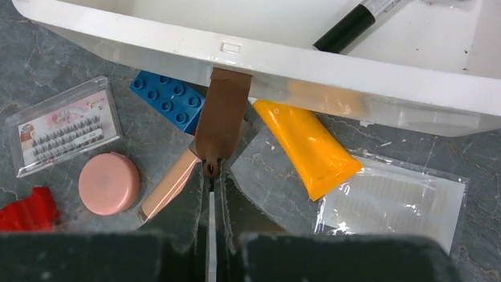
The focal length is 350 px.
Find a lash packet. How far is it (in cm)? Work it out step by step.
Location: (68, 124)
Endpoints: (49, 98), (74, 156)
Size in the image = √((74 - 49)² + (156 - 98)²) = 63 px
Actual size ≈ 6.2 cm
Distance = focal length × actual size / size in the image = 350 × 6.2 / 63 = 34.4 cm
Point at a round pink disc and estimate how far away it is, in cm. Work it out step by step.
Location: (108, 177)
Endpoints: (109, 153), (109, 214)
Size in the image = 214 - 153 = 61 px
Actual size ≈ 5.3 cm
Distance = focal length × actual size / size in the image = 350 × 5.3 / 61 = 30.4 cm
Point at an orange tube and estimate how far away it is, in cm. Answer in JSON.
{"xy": [325, 165], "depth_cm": 26.6}
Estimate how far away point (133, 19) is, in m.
0.169
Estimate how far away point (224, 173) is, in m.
0.125
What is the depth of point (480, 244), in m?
0.244
